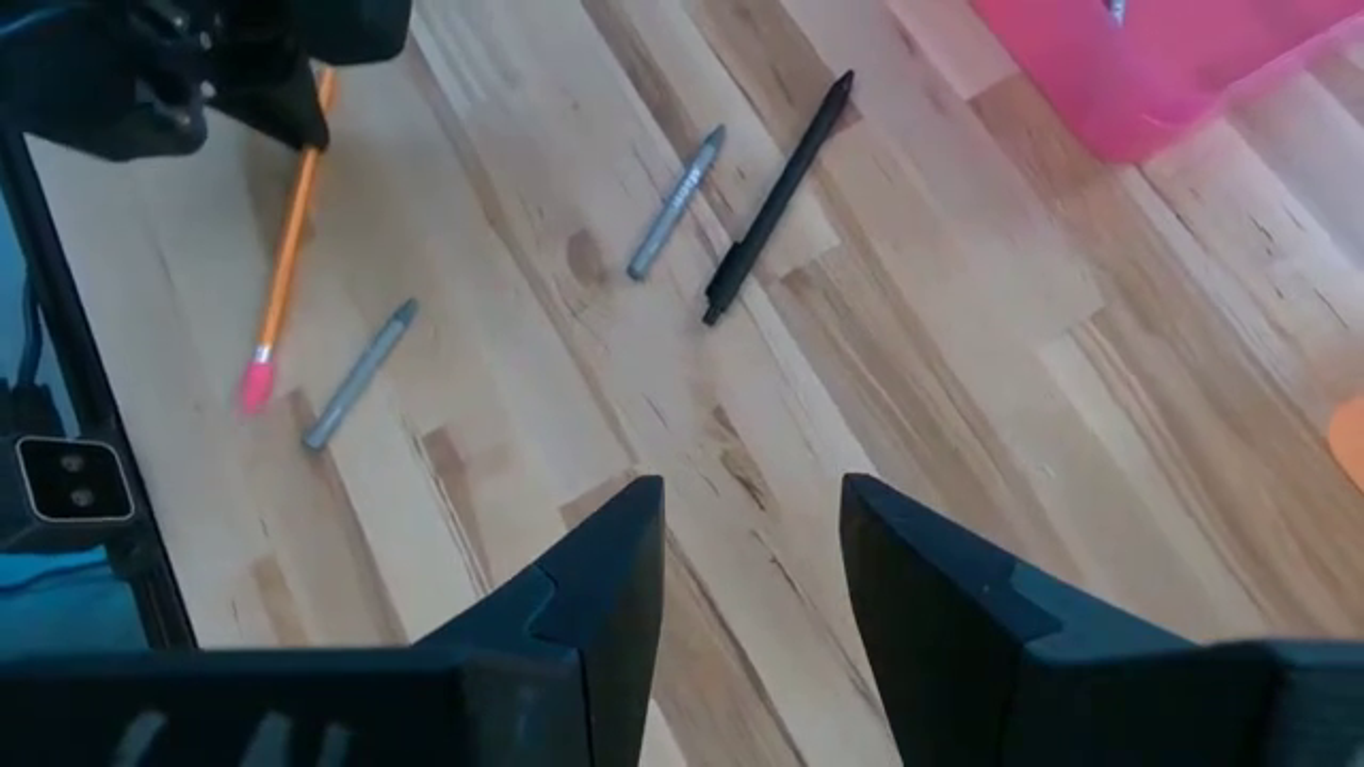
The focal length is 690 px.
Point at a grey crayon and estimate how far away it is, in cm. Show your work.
Pixel: (689, 184)
Opposite edges: (632, 278), (722, 126)
Span in pixels = √((722 - 632)² + (278 - 126)²) = 177 px
Physical span ≈ 8.9 cm
Depth = focal length · physical span / span in pixels = 690 · 8.9 / 177 = 34.7 cm
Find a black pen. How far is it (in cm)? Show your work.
Pixel: (740, 256)
Opposite edges: (705, 320), (849, 71)
Span in pixels = √((849 - 705)² + (320 - 71)²) = 288 px
Physical span ≈ 14.4 cm
Depth = focal length · physical span / span in pixels = 690 · 14.4 / 288 = 34.5 cm
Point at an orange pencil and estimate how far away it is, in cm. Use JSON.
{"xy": [258, 384], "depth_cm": 34.8}
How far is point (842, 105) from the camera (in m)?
0.34
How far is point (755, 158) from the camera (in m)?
0.34
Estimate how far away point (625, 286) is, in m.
0.34
